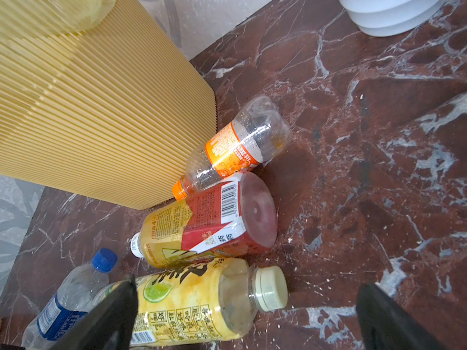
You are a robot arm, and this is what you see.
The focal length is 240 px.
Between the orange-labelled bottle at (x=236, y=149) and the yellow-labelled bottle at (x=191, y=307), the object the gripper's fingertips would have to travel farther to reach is the orange-labelled bottle.
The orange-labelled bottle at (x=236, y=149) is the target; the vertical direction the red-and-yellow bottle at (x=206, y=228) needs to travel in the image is up.
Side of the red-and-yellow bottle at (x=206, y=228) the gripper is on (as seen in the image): right
